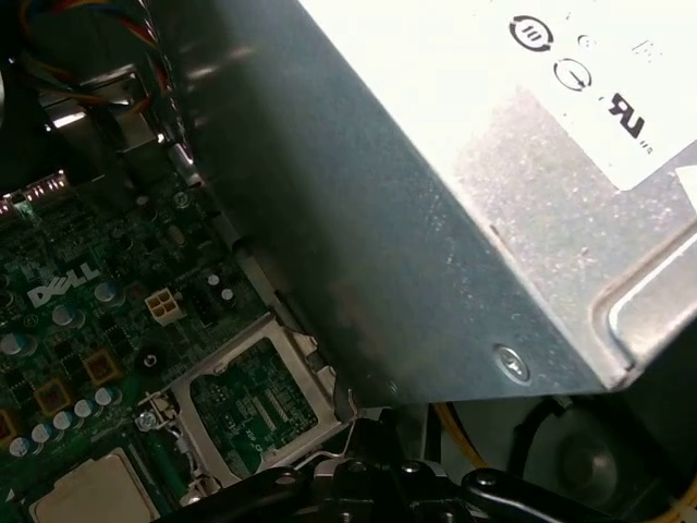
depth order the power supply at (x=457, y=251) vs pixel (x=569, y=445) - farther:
Pixel (x=569, y=445)
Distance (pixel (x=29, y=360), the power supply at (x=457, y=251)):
17.7 cm
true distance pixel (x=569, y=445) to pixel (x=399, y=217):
18.9 cm
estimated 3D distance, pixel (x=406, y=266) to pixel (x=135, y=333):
14.2 cm
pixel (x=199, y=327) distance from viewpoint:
17.9 cm
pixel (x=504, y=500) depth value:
9.7 cm
